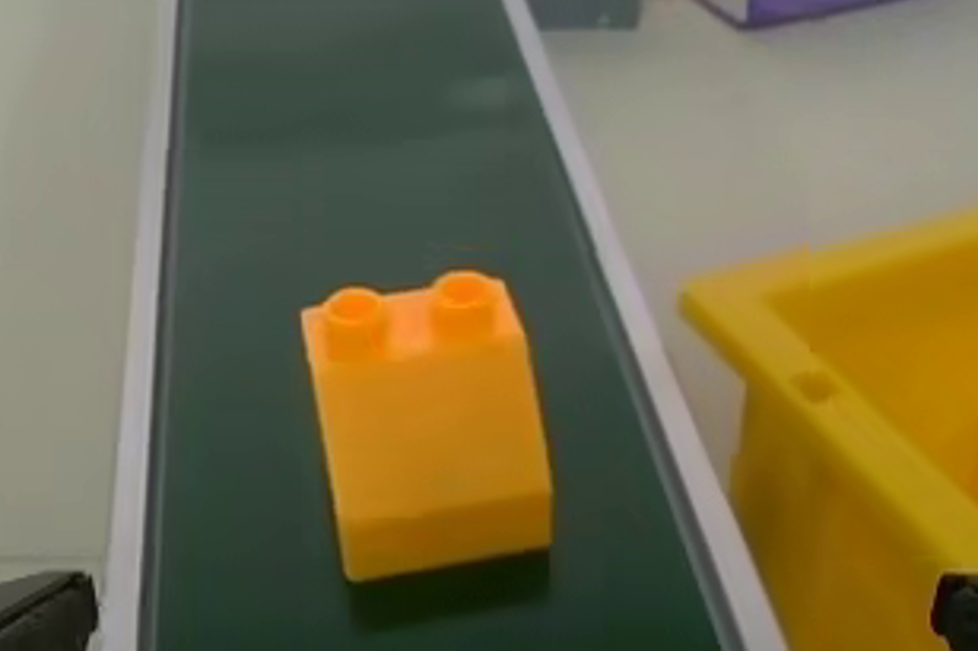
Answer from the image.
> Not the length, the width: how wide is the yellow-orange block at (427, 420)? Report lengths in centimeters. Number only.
3.0
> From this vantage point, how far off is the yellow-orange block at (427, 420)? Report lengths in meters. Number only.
0.172
